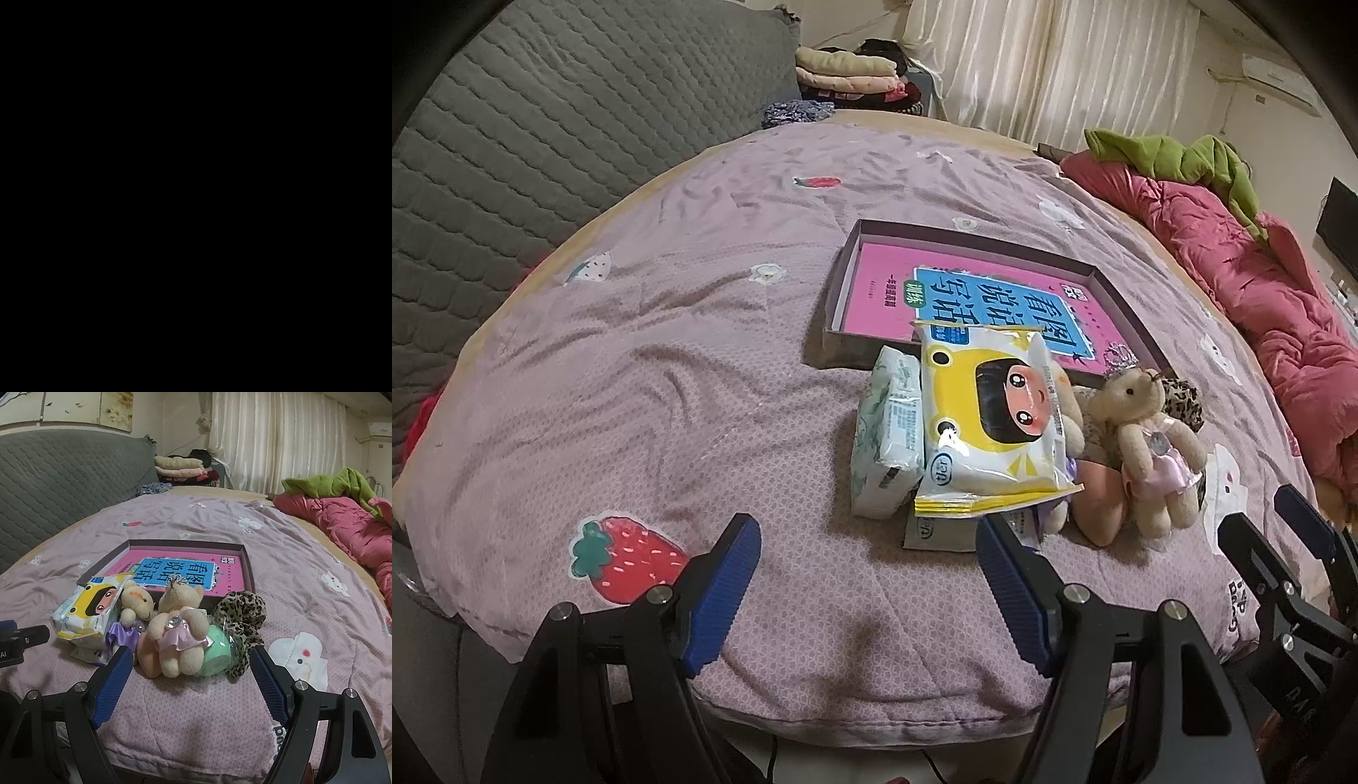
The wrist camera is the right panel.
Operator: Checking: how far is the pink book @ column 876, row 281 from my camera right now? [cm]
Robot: 33.2 centimetres
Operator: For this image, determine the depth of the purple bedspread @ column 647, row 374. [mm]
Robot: 223 millimetres
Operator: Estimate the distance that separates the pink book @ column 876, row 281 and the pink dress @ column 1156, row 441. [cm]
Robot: 27.0 centimetres
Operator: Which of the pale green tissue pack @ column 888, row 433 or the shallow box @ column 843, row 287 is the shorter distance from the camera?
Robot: the pale green tissue pack
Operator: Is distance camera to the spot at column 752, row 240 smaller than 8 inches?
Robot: no
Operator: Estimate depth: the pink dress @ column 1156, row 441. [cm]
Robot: 17.3 centimetres
